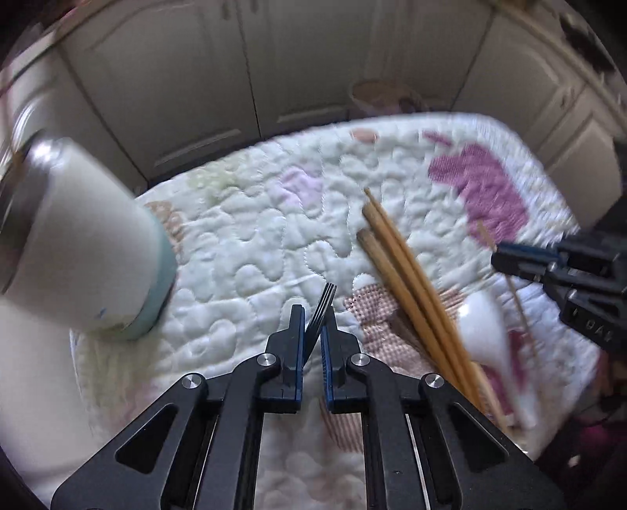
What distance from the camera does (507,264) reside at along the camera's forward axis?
123 millimetres

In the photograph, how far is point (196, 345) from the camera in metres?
0.135

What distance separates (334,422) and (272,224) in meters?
0.134

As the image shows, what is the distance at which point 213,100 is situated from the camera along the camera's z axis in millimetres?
566

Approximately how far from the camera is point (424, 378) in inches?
2.56

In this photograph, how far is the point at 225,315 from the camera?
0.142 m

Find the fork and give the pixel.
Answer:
(321,310)

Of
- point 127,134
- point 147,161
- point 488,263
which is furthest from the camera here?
point 147,161

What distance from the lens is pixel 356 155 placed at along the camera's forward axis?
0.597 feet

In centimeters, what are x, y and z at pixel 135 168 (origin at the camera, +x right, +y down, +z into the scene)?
(-60.9, -30.5, 63.7)

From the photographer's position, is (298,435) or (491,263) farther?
(491,263)

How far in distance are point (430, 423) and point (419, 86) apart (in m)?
1.075

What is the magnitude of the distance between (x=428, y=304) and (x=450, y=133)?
0.185m

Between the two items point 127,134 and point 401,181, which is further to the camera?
point 127,134

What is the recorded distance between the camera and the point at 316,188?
17.1 centimetres

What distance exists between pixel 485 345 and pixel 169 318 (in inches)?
8.81

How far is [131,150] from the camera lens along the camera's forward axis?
573 mm

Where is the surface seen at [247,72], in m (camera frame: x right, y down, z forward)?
(-0.178, -0.520, 0.520)
